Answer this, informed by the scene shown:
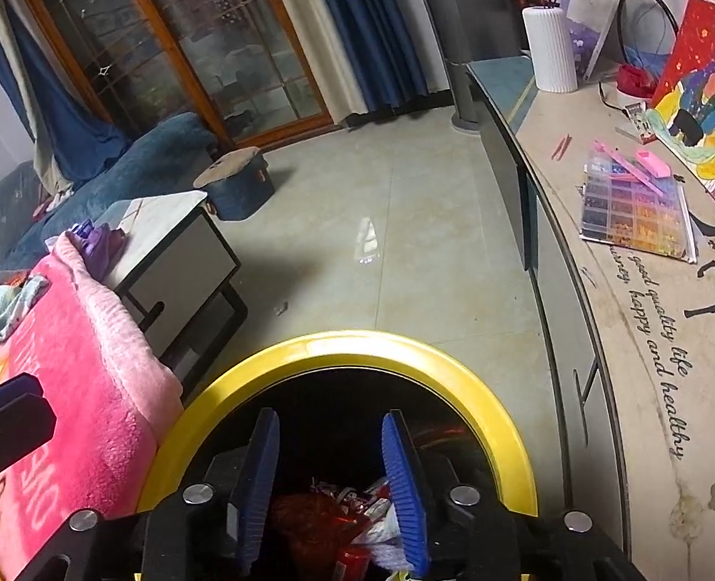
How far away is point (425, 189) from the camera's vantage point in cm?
137.3

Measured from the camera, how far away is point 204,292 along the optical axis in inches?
39.50

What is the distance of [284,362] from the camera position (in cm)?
28.7

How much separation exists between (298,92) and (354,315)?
1.781 m

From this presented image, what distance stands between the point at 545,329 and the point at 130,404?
714mm

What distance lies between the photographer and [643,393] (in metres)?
0.243

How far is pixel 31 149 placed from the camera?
2199mm

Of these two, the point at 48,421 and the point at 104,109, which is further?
the point at 104,109

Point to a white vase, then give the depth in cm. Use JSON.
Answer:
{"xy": [553, 47], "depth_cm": 61.8}

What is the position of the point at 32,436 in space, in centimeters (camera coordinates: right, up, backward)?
(-11.2, -4.8, -9.1)

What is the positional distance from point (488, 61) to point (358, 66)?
35.47 inches

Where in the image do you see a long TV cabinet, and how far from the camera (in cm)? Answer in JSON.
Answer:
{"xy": [648, 354], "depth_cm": 26.3}

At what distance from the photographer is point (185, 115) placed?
2075 millimetres

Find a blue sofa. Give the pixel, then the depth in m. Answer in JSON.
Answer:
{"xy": [120, 166], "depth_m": 1.636}

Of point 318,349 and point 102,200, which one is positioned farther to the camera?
point 102,200

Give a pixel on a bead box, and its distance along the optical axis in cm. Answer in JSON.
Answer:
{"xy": [635, 216], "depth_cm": 34.7}

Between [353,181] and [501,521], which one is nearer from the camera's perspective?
[501,521]

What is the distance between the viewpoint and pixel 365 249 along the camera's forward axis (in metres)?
1.225

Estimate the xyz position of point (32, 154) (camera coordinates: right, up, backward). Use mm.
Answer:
(-2684, 1247, -2231)

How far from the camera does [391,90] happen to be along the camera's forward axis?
1.751 m

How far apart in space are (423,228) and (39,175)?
2.501 meters

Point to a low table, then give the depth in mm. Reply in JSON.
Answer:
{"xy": [171, 241], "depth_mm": 866}
